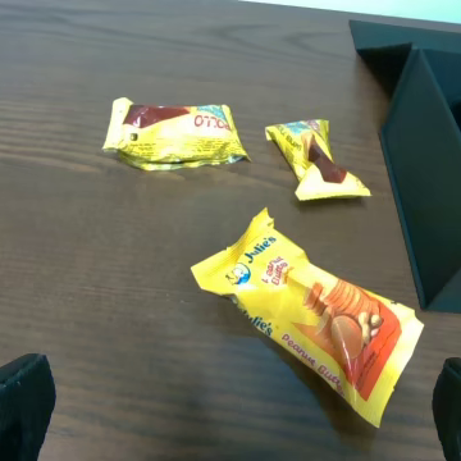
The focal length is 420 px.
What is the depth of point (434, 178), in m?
0.259
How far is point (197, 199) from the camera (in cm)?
30.0
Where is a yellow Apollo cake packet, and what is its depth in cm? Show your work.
Location: (163, 136)
Edge pixels: (108, 131), (238, 141)
Size in pixels = √((238 - 108)² + (141 - 131)²) = 130 px
Actual size ≈ 9.5 cm
Depth = focal length × actual size / size in pixels = 420 × 9.5 / 130 = 30.7 cm
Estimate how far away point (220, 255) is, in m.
0.238
